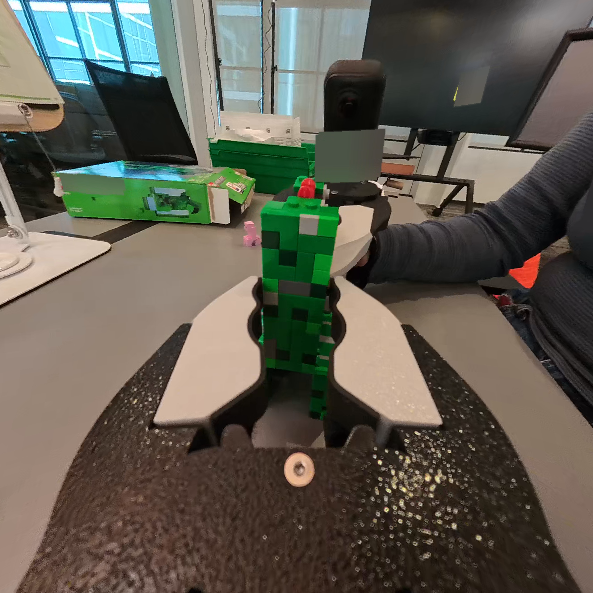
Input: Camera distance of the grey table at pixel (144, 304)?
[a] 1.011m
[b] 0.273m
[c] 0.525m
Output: [b]
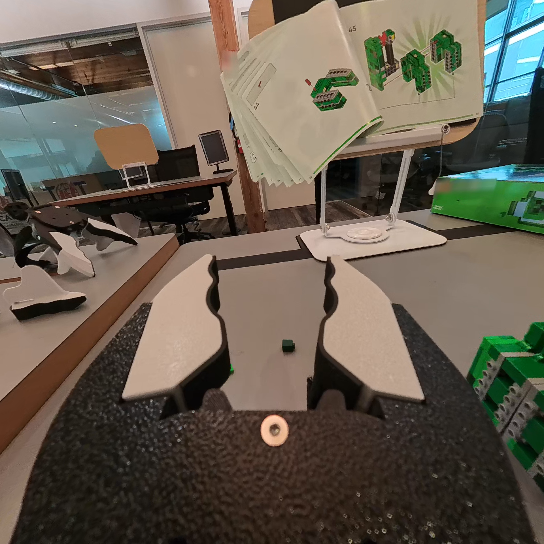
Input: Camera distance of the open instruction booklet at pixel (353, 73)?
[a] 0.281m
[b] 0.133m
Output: [a]
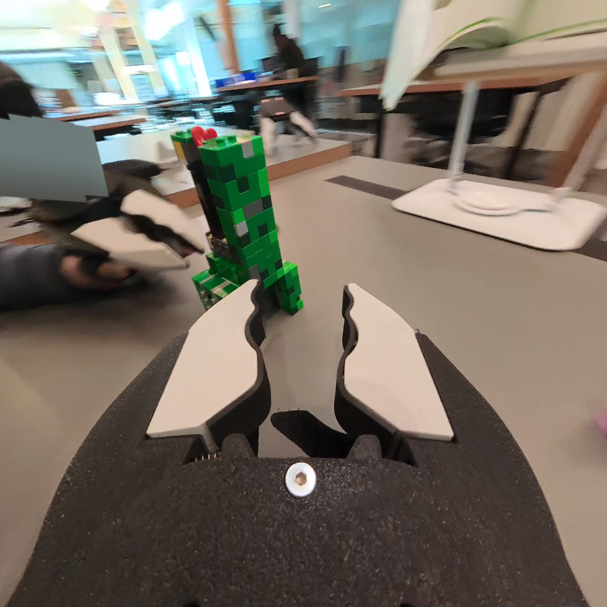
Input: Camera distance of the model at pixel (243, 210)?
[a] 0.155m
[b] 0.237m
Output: [a]
